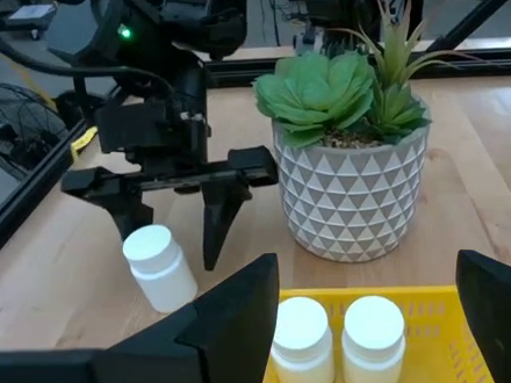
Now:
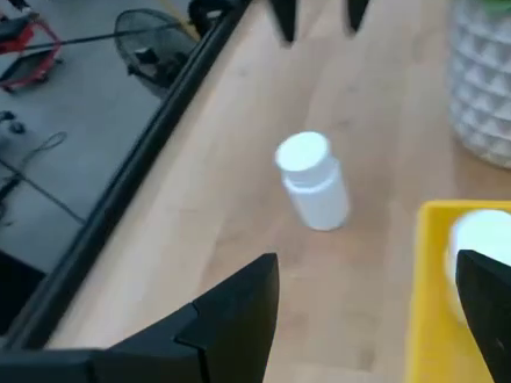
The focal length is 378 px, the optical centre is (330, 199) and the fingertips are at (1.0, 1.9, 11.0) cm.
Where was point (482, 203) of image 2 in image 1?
[299, 291]
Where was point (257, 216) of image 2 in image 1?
[103, 305]
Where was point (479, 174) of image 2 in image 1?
[309, 264]
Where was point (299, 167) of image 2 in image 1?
[144, 256]
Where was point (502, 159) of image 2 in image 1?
[321, 252]
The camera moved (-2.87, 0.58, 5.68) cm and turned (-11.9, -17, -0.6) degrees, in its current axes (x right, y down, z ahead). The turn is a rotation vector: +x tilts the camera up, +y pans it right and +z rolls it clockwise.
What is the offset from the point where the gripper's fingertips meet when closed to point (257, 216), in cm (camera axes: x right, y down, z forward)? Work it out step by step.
Match in image 1: (103, 305)
Lens distortion: small, but the shift is too small to rely on once the turn is undone
Depth by eye ≈ 31.5 cm
Right of the camera = (x − centre x) × depth / focal length = (257 − 330) × 31.5 / 378 = -6.1 cm
Down from the camera = (y − centre y) × depth / focal length = (216 − 199) × 31.5 / 378 = 1.4 cm
Offset = (right, down, depth) − fingertips = (-6.1, 1.4, 31.5) − (1.0, 1.9, 11.0) = (-7.1, -0.5, 20.5) cm
Between the fingers? no
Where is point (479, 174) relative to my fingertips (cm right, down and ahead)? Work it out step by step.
Match in image 1: (309, 264)
Lens distortion: small
With the camera's turn undone = (309, 264) rotated by (11.9, 17, 0.6) degrees = (423, 185)
Disparity in x = 423 − 479 = -56 px
Pixels from centre = 423 − 330 = 93 px
Depth = (focal length × move right − pixels from centre × move ahead) / disparity = (378 × (-2.87) − 93 × 5.68) / (-56) = (-1084.86 − 528.24) / (-56) = -1613.1 / (-56) = 28.8 cm
Right of the camera = (x − centre x) × depth / focal length = (479 − 330) × 28.8 / 378 = 11.4 cm
Down from the camera = (y − centre y) × depth / focal length = (174 − 199) × 28.8 / 378 = -1.9 cm
Offset = (right, down, depth) − fingertips = (11.4, -1.9, 28.8) − (1.0, 1.9, 11.0) = (10.4, -3.8, 17.8) cm
Between the fingers? no
